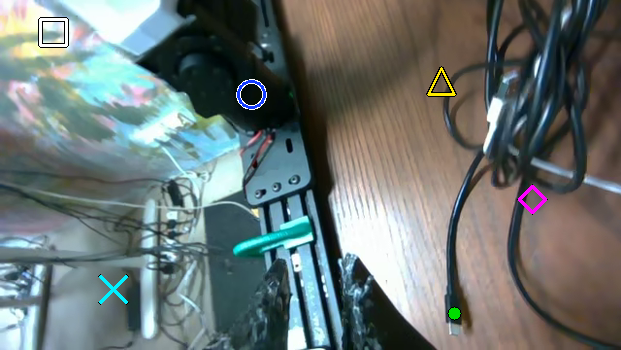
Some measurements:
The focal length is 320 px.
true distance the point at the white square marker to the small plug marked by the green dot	109.3 centimetres
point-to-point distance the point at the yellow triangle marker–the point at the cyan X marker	187.9 centimetres
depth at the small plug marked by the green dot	21.9 centimetres
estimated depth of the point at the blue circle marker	25.9 centimetres
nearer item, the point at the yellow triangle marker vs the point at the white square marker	The point at the yellow triangle marker
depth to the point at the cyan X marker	161.8 centimetres
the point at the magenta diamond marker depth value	22.2 centimetres
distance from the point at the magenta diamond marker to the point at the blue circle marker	22.5 centimetres
